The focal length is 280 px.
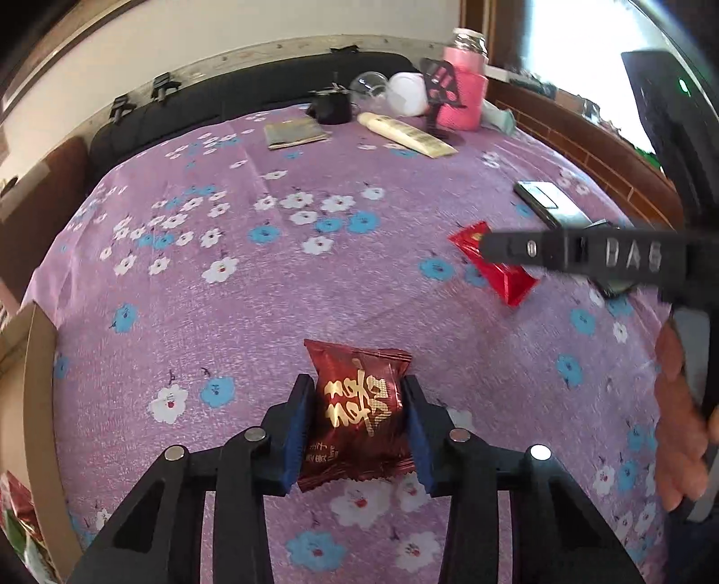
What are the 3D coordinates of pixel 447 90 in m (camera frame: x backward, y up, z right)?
(-0.276, 0.305, 0.128)

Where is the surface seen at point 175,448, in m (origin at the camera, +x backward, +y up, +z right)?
(-0.065, -0.043, -0.056)

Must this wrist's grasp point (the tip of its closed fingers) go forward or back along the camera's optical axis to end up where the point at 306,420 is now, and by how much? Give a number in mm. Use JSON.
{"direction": "back", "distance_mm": 33}

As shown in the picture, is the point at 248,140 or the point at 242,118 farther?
the point at 242,118

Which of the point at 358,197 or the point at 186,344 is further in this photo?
the point at 358,197

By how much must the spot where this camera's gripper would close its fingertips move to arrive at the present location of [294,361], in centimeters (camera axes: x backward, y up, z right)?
(-0.6, 0.9, -3.0)

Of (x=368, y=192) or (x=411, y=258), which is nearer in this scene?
(x=411, y=258)

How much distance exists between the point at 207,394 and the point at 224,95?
1.374m

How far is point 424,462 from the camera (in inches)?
2.85

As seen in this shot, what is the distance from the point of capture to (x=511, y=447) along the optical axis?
10.7 centimetres

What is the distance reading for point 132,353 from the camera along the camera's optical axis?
135mm

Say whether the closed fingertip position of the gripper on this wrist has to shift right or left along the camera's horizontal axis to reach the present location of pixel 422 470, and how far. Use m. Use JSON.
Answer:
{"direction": "right", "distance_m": 0.021}

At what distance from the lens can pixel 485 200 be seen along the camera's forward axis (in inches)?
8.84

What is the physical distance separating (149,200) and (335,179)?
229mm

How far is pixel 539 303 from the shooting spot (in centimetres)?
15.7

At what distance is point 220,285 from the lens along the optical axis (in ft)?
0.545

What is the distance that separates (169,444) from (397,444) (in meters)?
0.114

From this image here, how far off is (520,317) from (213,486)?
177mm

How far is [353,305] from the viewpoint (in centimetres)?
15.6

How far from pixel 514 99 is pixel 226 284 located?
1.297 meters

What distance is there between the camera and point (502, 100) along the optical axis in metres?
0.830

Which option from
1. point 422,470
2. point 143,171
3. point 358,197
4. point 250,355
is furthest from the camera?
point 143,171

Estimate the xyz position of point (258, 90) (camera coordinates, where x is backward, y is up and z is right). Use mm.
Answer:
(-911, 1012, -446)

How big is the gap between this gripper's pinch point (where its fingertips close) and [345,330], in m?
0.029

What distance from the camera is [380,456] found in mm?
97

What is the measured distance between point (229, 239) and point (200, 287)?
47mm

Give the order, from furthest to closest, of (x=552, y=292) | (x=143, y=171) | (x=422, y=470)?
1. (x=143, y=171)
2. (x=552, y=292)
3. (x=422, y=470)
